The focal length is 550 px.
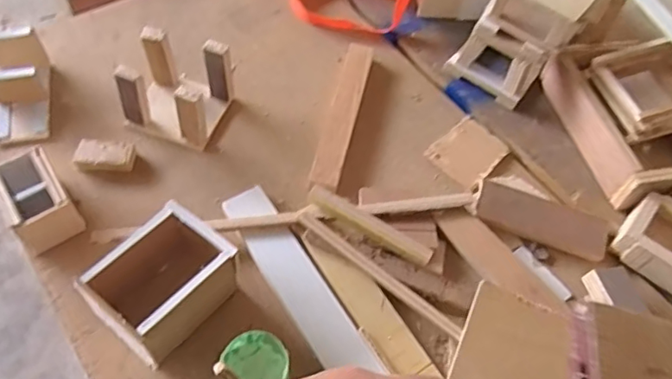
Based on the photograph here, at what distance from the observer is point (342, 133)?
66.6cm

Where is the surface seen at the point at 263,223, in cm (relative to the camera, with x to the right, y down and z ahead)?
(-7.9, 3.7, 59.5)

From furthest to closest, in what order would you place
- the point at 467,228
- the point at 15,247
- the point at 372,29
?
the point at 15,247 → the point at 372,29 → the point at 467,228

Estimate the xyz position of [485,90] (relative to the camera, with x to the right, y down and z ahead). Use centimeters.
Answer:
(20.1, -13.3, 74.1)

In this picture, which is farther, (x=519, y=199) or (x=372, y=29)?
(x=372, y=29)

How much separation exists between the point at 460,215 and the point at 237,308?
261mm

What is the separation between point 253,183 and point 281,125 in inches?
3.72

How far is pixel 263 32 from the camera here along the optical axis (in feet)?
2.587

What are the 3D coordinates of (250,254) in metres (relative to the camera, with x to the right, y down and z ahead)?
(-0.090, 0.069, 0.582)

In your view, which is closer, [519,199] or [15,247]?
[519,199]

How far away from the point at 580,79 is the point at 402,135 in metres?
0.245

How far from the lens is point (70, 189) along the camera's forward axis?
619 mm

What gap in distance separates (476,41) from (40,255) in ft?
1.859

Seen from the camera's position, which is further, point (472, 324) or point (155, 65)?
point (155, 65)

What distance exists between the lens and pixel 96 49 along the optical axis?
74.6cm

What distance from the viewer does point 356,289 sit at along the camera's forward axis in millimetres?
561

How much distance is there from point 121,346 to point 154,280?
0.230 ft

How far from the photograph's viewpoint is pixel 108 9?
2.545 ft

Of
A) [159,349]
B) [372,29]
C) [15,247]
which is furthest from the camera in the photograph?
[15,247]

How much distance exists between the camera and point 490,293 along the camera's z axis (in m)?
0.545

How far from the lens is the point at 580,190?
666 millimetres

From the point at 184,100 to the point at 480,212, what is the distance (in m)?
0.350

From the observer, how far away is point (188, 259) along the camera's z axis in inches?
22.62
